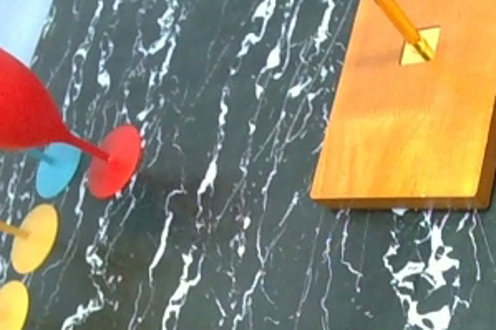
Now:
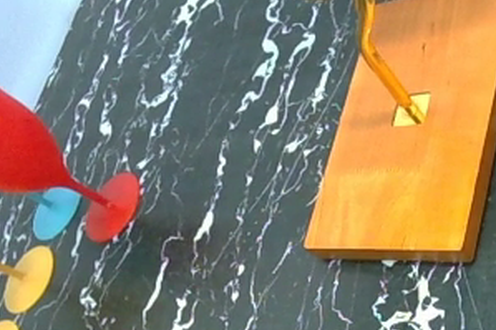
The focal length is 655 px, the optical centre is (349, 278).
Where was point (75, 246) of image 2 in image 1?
[78, 203]
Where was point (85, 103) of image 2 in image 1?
[82, 53]
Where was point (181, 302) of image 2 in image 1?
[187, 258]
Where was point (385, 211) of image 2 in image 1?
[394, 156]
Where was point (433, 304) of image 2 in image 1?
[447, 254]
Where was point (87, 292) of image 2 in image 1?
[92, 250]
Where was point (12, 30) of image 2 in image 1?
out of view
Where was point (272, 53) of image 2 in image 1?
out of view
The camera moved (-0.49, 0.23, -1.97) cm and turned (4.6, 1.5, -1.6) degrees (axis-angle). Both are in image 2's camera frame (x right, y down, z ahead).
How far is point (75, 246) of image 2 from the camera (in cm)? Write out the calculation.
In image 1: (78, 203)
Lens distortion: small
With the camera's turn undone = (78, 203) rotated by (-4.6, -1.5, 1.6) degrees = (61, 248)
Parallax in x = 61 - 75 = -14 px
Pixels from centre = 61 - 349 = -288 px
Depth = (focal length × move right - pixels from centre × move ahead) / parallax = (655 × (-0.49) - (-288) × (-1.97)) / (-14) = (-320.95 - 567.36) / (-14) = -888.31 / (-14) = 63.5 cm
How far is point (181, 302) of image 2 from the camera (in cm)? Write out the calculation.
In image 1: (187, 258)
Lens distortion: small
With the camera's turn undone = (187, 258) rotated by (-4.6, -1.5, 1.6) degrees = (168, 306)
Parallax in x = 168 - 181 = -13 px
Pixels from centre = 168 - 349 = -181 px
Depth = (focal length × move right - pixels from centre × move ahead) / parallax = (655 × (-0.49) - (-181) × (-1.97)) / (-13) = (-320.95 - 356.57) / (-13) = -677.52 / (-13) = 52.1 cm
